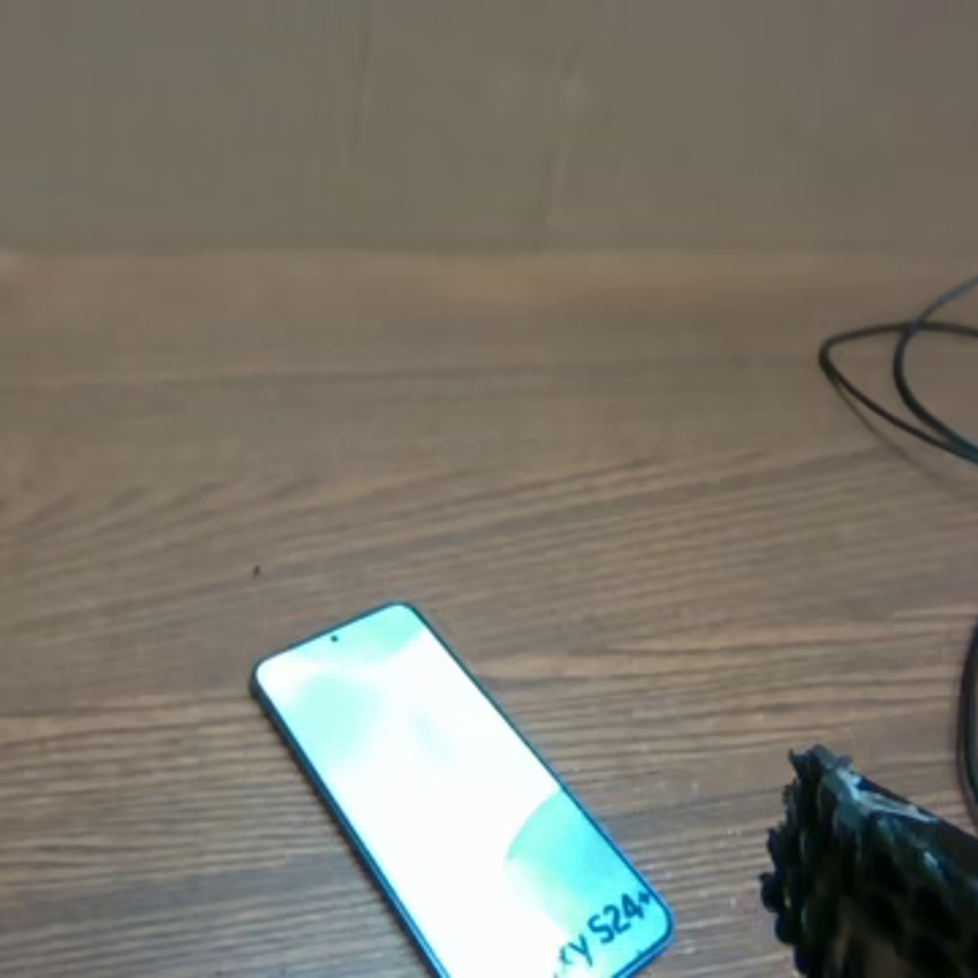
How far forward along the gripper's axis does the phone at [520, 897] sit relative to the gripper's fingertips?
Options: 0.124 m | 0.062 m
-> 0.124 m
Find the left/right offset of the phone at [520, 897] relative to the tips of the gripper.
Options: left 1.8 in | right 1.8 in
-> right 1.8 in
